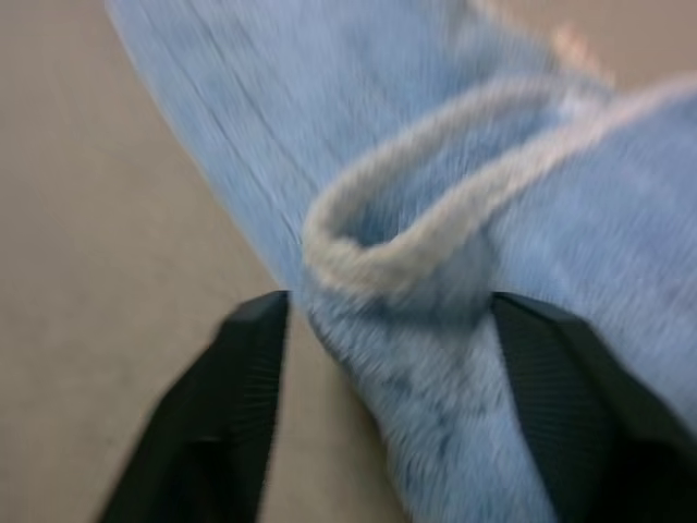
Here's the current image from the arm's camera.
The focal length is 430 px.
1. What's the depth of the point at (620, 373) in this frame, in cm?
6.8 centimetres
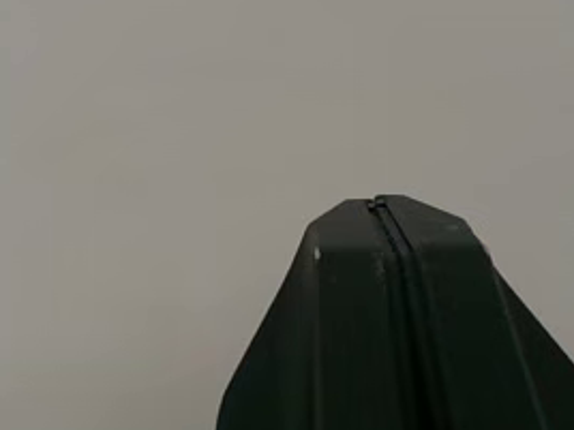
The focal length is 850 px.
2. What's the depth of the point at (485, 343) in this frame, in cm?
6.7 centimetres
